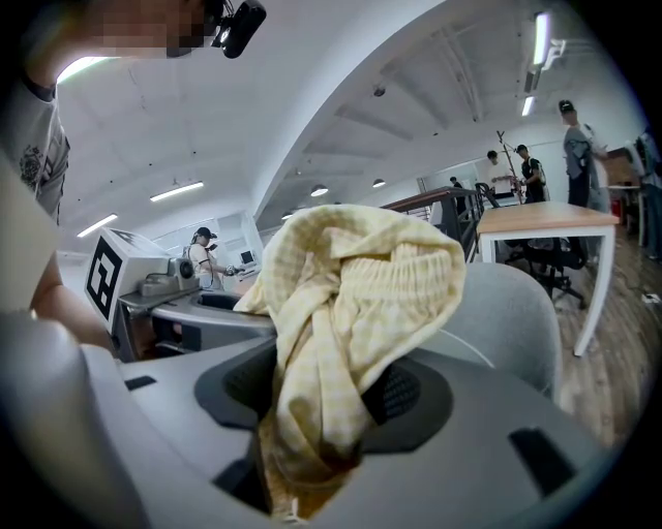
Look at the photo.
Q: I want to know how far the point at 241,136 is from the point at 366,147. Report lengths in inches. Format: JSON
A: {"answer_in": 135.7}
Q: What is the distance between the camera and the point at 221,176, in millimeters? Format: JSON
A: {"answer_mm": 3182}
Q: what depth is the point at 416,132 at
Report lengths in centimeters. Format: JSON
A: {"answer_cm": 336.3}
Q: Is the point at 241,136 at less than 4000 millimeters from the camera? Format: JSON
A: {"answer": true}
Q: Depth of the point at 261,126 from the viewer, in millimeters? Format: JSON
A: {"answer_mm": 1952}
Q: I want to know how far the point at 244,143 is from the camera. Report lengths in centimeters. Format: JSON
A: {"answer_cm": 251.9}
